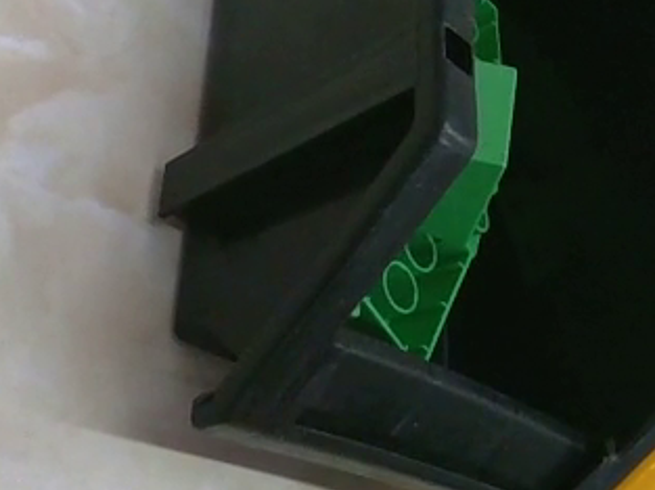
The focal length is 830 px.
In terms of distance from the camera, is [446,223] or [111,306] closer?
[111,306]

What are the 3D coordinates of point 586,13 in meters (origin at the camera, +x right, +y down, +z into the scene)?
(0.077, -0.070, 0.268)

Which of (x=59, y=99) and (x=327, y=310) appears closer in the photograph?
(x=327, y=310)

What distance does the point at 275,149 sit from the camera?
0.518ft

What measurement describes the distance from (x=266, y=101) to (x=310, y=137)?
0.03 metres

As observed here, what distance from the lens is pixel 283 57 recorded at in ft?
0.61

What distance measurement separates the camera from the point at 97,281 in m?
0.17

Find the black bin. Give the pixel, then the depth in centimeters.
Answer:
(346,101), 14.8 centimeters

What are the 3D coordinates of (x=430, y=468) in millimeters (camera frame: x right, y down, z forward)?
(21, 48, 180)

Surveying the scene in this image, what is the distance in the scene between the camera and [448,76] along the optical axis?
0.14 meters

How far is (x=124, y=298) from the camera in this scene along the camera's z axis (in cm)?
17.2

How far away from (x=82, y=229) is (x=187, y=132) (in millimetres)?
43

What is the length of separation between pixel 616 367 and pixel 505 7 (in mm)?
132

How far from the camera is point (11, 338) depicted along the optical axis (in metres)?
0.15

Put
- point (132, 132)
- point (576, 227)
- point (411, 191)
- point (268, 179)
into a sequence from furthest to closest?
1. point (576, 227)
2. point (132, 132)
3. point (268, 179)
4. point (411, 191)

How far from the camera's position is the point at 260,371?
0.462ft

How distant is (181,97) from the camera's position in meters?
0.20

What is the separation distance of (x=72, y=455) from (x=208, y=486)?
0.04m
